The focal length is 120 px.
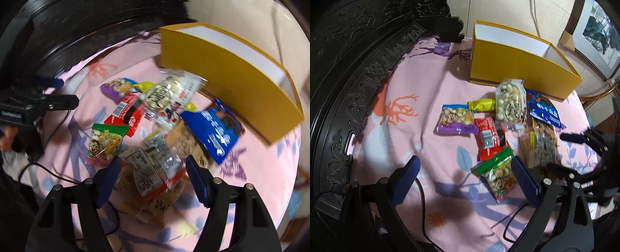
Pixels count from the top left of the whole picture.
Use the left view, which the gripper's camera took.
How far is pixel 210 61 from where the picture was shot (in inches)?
6.53

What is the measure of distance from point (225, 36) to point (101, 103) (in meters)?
0.413

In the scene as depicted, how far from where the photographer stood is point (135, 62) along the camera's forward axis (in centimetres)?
31.9

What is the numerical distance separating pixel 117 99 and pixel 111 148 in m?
0.096

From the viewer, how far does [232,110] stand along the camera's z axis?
19.9cm

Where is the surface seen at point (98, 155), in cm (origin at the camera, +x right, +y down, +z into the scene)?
(-8.8, 4.6, 17.1)

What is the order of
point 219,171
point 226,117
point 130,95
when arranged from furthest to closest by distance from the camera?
point 130,95
point 226,117
point 219,171

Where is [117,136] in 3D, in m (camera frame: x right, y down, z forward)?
(-0.057, 0.015, 0.181)

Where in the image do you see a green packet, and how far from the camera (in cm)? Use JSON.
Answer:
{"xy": [104, 141], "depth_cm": 17.8}

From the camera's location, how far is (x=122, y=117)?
0.650 ft

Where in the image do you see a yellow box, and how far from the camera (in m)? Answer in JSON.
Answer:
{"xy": [223, 73], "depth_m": 0.165}

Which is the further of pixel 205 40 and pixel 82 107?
pixel 82 107

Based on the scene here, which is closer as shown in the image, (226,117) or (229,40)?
(226,117)

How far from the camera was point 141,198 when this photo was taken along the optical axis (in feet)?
0.405

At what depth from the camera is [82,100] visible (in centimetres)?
23.9

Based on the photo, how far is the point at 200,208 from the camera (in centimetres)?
13.7

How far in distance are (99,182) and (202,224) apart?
0.538ft

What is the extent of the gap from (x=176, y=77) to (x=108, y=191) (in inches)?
7.52

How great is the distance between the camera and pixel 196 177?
7.9 cm
